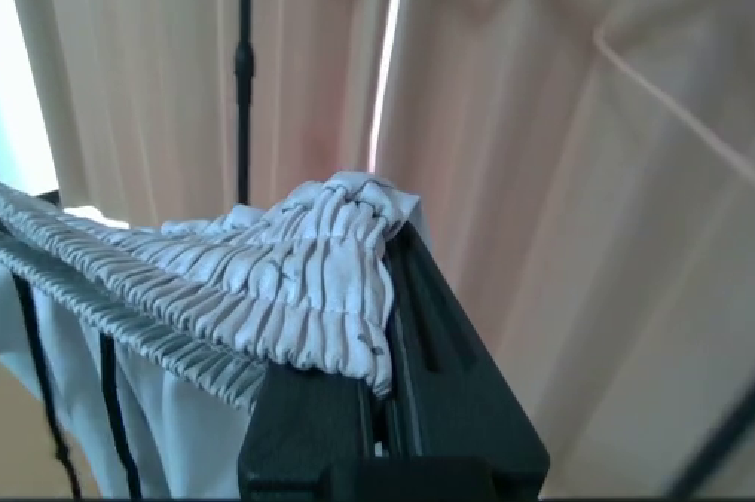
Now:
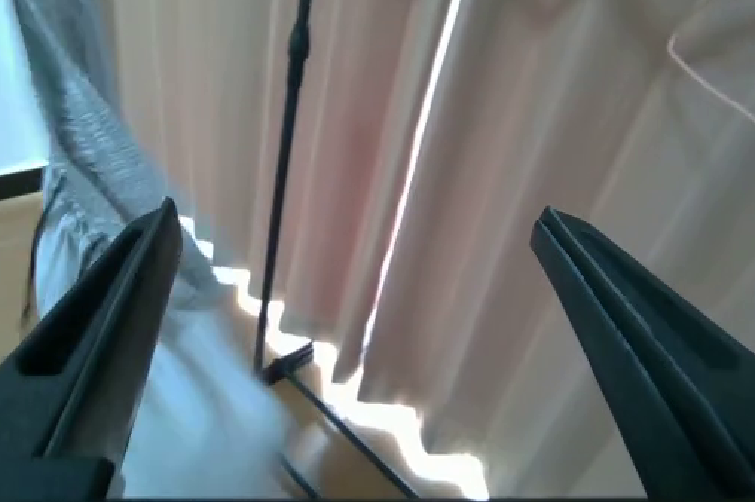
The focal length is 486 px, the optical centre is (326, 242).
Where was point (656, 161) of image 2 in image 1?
[598, 147]
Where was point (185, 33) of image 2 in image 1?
[134, 55]
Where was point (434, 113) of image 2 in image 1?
[386, 117]
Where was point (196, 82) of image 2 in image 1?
[151, 103]
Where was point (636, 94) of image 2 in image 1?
[574, 85]
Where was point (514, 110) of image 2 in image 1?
[462, 109]
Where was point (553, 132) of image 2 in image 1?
[500, 128]
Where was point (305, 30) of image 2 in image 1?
[249, 48]
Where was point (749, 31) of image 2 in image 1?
[668, 20]
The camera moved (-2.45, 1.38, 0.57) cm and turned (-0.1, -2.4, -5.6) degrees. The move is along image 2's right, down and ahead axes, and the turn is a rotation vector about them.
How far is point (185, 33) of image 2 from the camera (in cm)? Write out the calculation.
In image 1: (134, 55)
Lens distortion: small
Without the rotation = (134, 55) rotated by (0.1, 2.4, 5.6) degrees = (176, 40)
Shift in x = 176 − 185 = -9 px, too small to triangulate
Depth by eye ≈ 118.5 cm
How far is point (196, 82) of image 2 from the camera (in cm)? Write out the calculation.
In image 1: (151, 103)
Lens distortion: small
Without the rotation = (151, 103) rotated by (0.1, 2.4, 5.6) degrees = (188, 89)
Shift in x = 188 − 196 = -8 px, too small to triangulate
Depth by eye ≈ 121.9 cm
